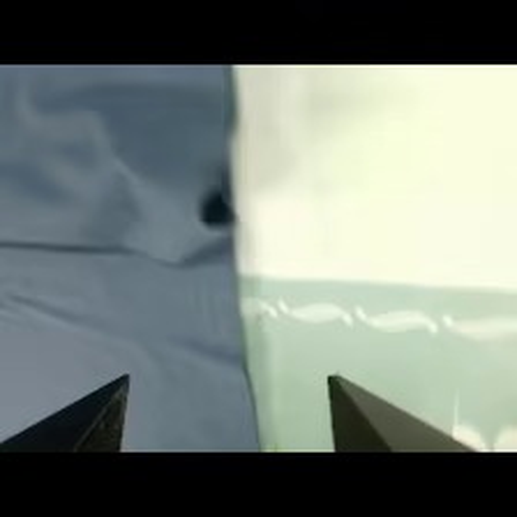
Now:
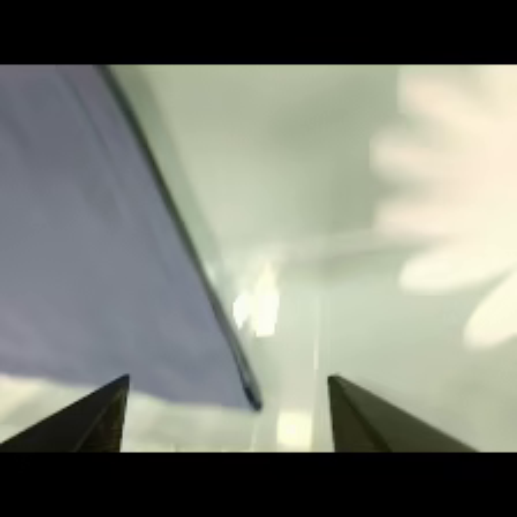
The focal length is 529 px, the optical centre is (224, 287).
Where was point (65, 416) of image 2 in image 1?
on the gripper
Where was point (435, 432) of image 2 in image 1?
on the gripper
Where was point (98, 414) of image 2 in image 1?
on the gripper
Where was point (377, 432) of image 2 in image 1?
on the gripper
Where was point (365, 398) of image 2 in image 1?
on the gripper
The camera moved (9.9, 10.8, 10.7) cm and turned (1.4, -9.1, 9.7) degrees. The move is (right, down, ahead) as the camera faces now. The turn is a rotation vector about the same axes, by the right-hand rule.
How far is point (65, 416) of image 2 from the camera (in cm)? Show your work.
Match in image 1: it moves with the camera, so can't triangulate
Depth ~ 15.3 cm
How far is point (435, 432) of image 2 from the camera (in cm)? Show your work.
Match in image 1: it moves with the camera, so can't triangulate
Depth ~ 14.3 cm
